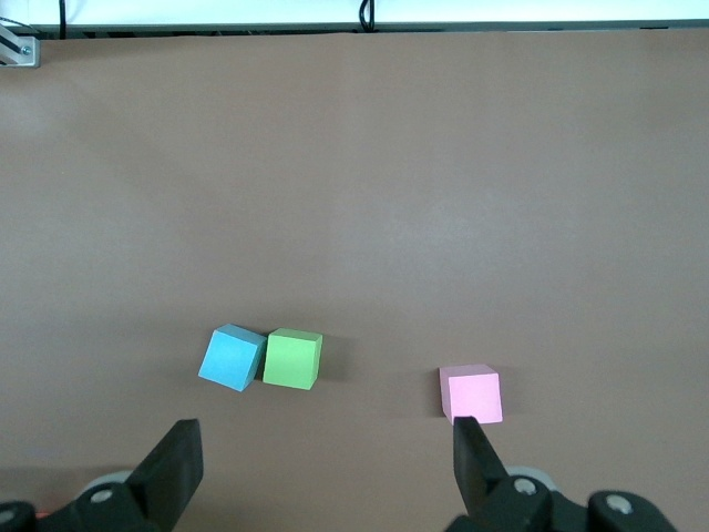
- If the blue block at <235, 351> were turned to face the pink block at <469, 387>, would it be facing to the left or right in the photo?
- right
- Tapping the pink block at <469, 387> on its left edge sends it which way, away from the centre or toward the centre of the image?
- away from the centre
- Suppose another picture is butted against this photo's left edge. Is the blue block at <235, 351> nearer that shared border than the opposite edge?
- yes
